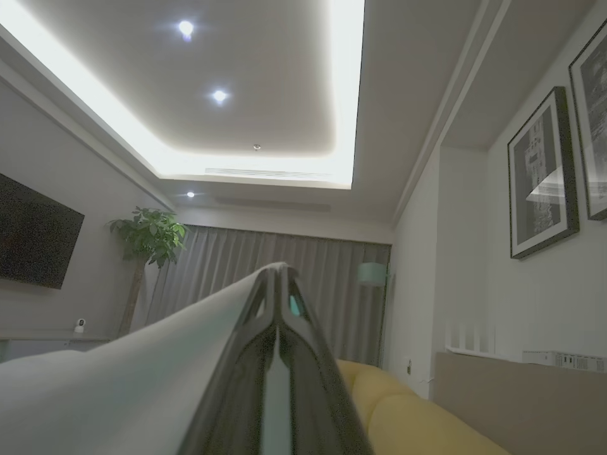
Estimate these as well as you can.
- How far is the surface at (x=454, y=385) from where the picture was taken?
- 128 cm
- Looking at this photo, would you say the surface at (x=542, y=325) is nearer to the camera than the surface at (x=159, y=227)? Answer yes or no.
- Yes
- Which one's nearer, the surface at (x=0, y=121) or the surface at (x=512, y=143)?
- The surface at (x=512, y=143)
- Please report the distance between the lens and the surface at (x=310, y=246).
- 403 cm
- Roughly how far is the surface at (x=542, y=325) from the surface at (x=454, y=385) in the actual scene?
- 40 cm
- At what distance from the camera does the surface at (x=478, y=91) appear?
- 168 cm
